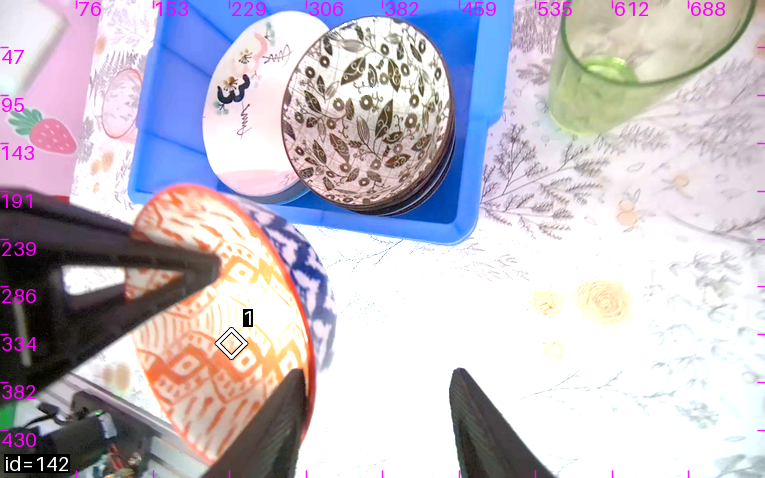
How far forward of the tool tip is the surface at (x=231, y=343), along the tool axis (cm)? 5.4 cm.
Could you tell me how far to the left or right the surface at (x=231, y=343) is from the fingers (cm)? Left 8.5 cm.
